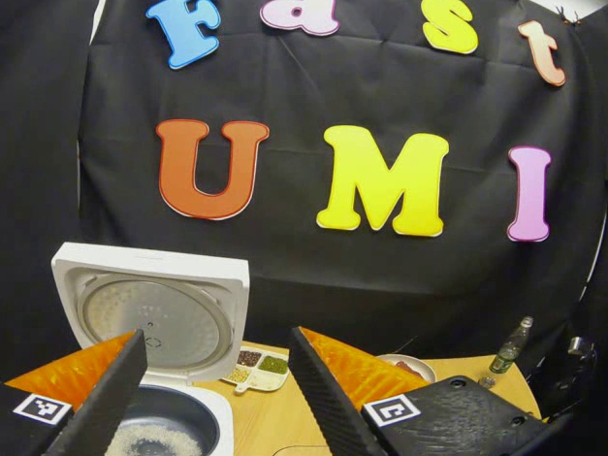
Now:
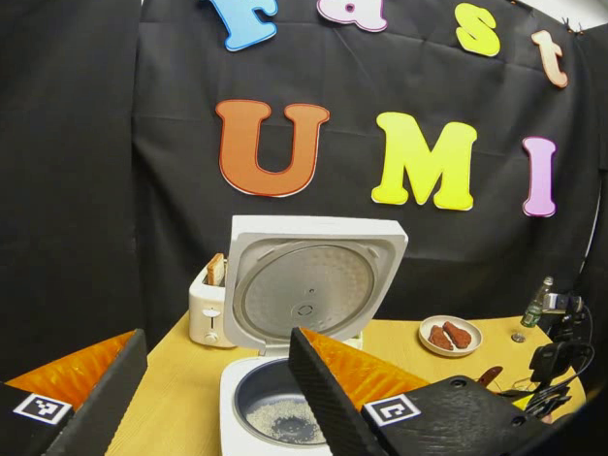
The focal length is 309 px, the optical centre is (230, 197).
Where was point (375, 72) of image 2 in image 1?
[324, 81]
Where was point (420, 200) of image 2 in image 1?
[375, 225]
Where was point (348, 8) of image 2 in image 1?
[295, 12]
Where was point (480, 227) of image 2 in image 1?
[452, 254]
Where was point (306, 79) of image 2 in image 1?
[248, 93]
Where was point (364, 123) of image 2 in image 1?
[310, 139]
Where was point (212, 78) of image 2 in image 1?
[155, 97]
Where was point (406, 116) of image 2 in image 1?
[360, 129]
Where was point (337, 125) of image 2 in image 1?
[280, 143]
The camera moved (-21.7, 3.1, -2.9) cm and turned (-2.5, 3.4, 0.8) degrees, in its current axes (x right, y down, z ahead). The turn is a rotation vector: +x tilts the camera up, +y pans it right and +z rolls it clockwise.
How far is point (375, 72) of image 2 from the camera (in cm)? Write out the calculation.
In image 1: (324, 81)
Lens distortion: too large to triangulate
Depth ≈ 73.1 cm
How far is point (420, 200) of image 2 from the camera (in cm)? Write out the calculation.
In image 1: (375, 225)
Lens distortion: too large to triangulate
Depth ≈ 75.6 cm
